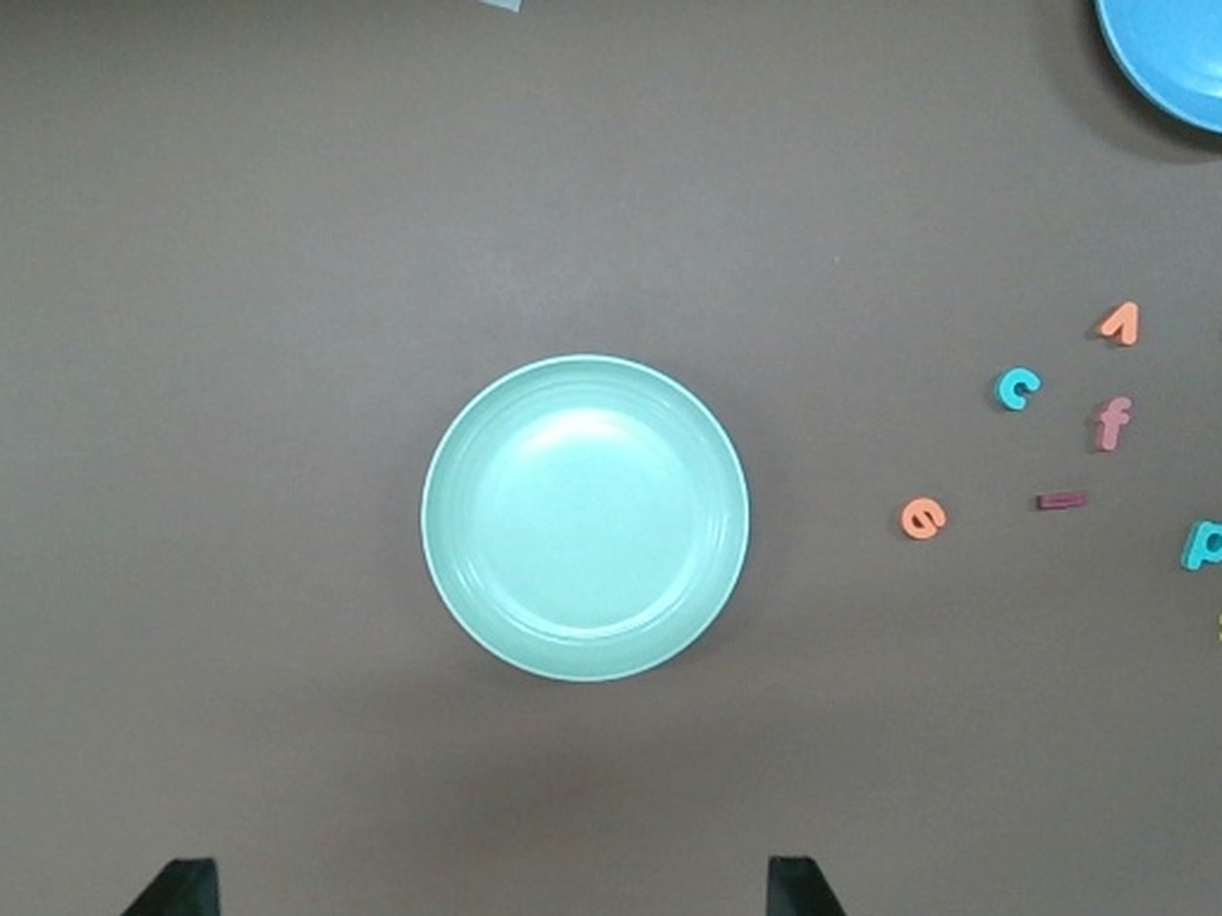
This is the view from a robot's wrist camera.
Prompt: Give me the width of the green plate at (587, 517), please. In centimeters, please. A rough figure will do. Number only.
Response: 20

Prompt: Please give distance of the green plate at (587, 517) from the blue plate at (1218, 27). In centimeters, please. A rough figure will do. Number only.
Response: 48

